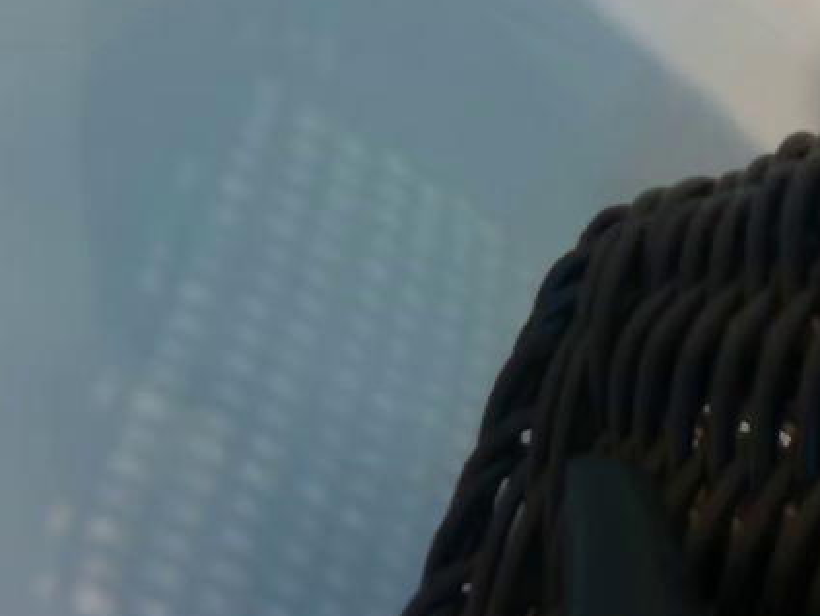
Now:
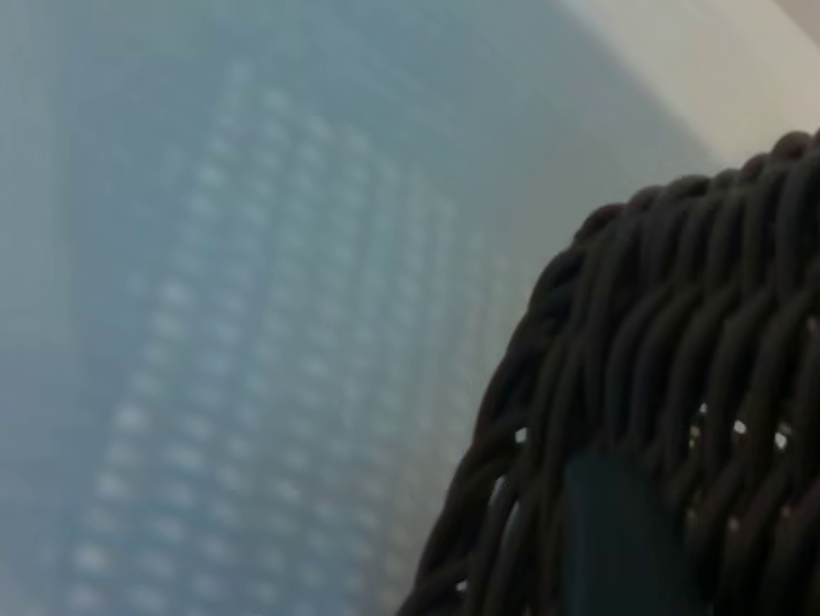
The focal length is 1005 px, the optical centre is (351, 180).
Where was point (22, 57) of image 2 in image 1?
[175, 14]
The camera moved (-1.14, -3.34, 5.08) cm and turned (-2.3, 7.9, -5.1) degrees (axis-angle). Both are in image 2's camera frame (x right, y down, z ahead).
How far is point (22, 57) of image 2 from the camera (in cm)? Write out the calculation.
In image 1: (175, 14)
Lens distortion: small
Without the rotation = (175, 14) rotated by (2.3, -7.9, 5.1) degrees = (44, -56)
Disparity in y = -56 − 57 = -113 px
Pixels from centre = -56 − 180 = -236 px
Depth = (focal length × move down − pixels from centre × move ahead) / disparity = (1005 × (-3.34) − (-236) × 5.08) / (-113) = (-3356.7 − (-1198.88)) / (-113) = -2157.82 / (-113) = 19.1 cm
